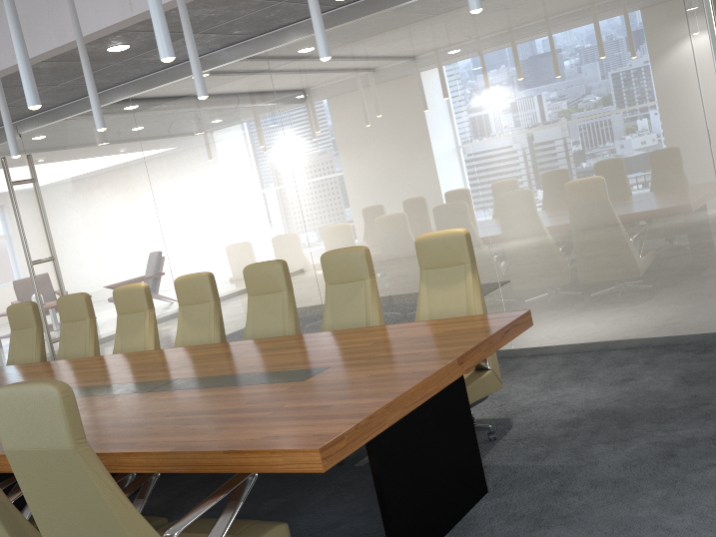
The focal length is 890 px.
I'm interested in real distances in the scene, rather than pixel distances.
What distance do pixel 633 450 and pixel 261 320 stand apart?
319 centimetres

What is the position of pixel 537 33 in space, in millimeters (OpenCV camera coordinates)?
(1508, -1973, 7383)

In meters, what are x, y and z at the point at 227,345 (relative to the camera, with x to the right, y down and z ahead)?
(-0.97, 0.57, 6.60)

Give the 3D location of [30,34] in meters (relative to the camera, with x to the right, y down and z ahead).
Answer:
(-2.77, -1.98, 7.47)

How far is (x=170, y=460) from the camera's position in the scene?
3.97 m

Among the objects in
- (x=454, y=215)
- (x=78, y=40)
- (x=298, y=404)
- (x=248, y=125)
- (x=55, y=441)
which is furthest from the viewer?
(x=248, y=125)

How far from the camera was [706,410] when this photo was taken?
18.4 feet

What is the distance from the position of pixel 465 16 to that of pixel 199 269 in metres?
4.18

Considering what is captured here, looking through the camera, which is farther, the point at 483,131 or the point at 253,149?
the point at 253,149

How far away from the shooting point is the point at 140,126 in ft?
32.8

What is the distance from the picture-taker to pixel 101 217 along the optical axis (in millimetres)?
10617

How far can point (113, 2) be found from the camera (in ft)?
22.7

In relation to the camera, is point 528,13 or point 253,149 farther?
point 253,149

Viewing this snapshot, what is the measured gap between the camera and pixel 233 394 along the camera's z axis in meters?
4.85

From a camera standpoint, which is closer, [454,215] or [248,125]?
[454,215]

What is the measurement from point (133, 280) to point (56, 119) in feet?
7.12

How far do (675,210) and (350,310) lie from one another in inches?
108

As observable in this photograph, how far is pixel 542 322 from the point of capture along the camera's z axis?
310 inches

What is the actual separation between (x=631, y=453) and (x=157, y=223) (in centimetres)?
652

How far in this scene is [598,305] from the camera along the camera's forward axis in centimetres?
758

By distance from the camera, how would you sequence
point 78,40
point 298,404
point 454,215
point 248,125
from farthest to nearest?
point 248,125
point 454,215
point 78,40
point 298,404

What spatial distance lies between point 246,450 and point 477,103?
4.89 m

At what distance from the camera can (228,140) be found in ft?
30.7
